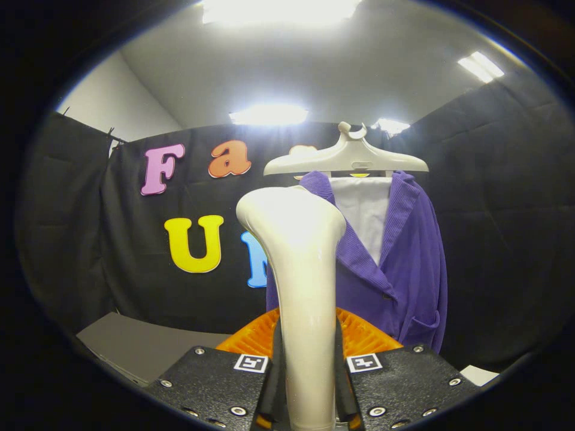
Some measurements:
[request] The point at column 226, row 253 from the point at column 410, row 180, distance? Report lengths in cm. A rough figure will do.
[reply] 82 cm
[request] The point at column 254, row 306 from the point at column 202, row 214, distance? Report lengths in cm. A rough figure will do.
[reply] 57 cm
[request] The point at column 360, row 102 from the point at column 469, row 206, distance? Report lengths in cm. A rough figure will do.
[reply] 251 cm
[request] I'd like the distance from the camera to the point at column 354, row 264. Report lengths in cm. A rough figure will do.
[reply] 30 cm
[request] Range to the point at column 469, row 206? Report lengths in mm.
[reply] 531 mm
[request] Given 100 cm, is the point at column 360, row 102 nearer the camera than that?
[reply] no
